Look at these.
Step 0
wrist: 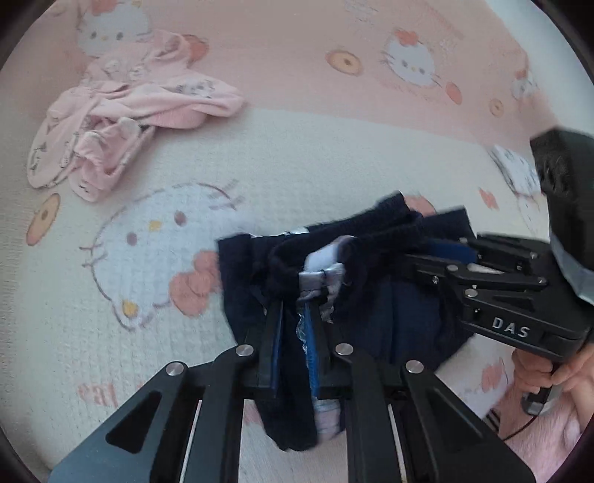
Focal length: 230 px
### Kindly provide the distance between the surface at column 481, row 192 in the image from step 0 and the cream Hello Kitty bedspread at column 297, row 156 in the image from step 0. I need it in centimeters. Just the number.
28.4

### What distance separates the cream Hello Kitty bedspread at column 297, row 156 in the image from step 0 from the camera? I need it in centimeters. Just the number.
20.0

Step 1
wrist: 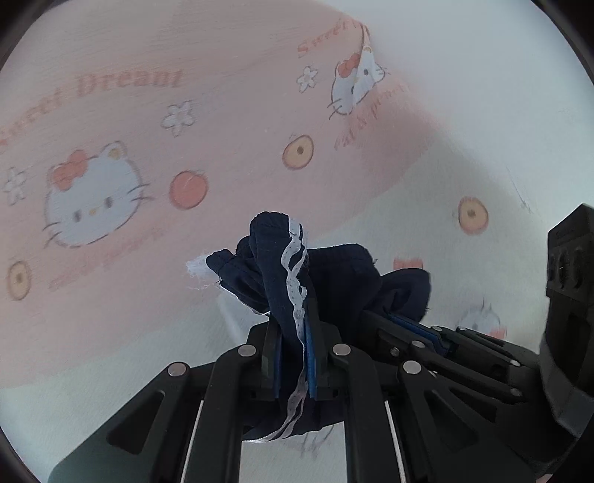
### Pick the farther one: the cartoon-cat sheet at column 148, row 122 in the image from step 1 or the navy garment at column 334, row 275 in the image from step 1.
cartoon-cat sheet

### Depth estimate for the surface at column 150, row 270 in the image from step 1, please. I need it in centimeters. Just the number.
27.4

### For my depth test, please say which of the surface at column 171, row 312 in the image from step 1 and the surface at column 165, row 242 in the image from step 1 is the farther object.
surface at column 165, row 242 in the image from step 1

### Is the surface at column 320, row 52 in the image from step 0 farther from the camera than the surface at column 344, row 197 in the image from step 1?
No.

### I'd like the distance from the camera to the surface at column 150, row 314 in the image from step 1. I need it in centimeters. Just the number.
24.0

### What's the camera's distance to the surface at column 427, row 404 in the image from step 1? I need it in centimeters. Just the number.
4.6

